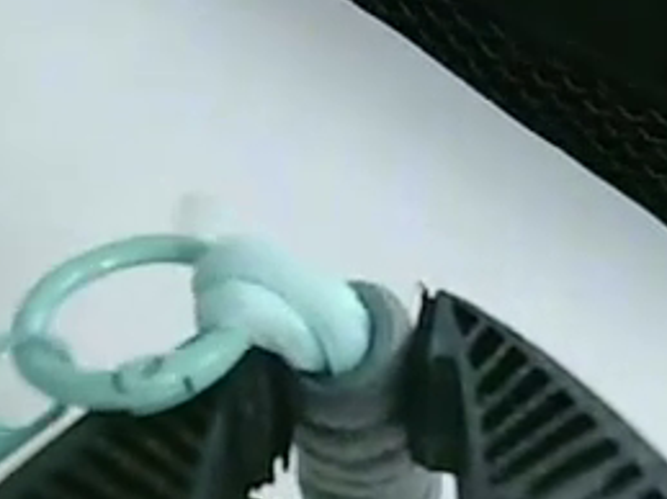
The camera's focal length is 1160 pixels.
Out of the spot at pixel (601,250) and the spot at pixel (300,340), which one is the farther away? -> the spot at pixel (601,250)
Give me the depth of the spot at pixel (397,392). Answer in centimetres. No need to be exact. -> 13 cm
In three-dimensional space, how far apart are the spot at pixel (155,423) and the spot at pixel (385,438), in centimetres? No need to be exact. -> 3 cm
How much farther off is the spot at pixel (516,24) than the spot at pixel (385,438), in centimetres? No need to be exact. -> 44 cm
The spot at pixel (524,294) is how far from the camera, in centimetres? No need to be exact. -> 41 cm
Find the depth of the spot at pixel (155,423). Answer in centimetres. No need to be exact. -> 11 cm
